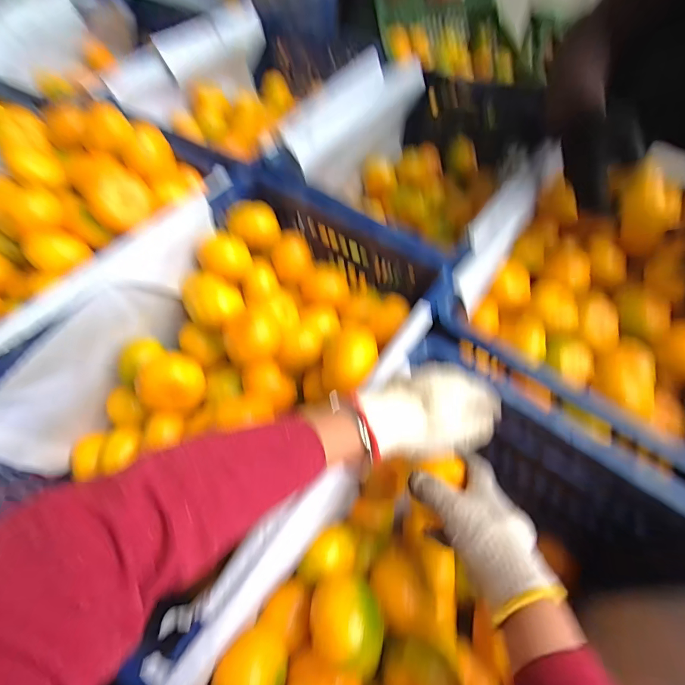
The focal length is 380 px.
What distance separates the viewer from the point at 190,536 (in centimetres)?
20.7

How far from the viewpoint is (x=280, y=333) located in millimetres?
476

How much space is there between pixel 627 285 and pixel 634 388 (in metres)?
0.200

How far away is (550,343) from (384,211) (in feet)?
1.680

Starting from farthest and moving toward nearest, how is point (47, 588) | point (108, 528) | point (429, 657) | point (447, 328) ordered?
point (447, 328) > point (429, 657) > point (108, 528) > point (47, 588)

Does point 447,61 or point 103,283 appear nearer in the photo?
point 103,283

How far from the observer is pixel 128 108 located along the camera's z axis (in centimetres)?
72.6

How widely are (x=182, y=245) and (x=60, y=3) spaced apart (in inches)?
36.29

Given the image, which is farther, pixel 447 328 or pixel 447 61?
pixel 447 61

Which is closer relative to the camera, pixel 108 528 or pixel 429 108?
pixel 108 528

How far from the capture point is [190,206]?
51.1 centimetres

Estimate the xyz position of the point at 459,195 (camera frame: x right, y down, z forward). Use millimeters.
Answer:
(268, -336, 862)

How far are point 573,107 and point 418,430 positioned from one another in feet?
1.785

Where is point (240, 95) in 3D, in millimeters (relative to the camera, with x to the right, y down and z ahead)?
(-252, -610, 928)

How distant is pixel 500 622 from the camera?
0.932ft

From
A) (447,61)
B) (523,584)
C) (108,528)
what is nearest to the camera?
(108,528)

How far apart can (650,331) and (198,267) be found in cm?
66.0

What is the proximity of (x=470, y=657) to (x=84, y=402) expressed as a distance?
57.0 centimetres

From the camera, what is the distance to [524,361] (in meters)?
0.498

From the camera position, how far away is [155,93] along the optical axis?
744mm

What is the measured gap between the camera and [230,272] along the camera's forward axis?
546 millimetres

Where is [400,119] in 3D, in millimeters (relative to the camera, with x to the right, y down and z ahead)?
(127, -489, 826)

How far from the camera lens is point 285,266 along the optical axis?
0.562 metres
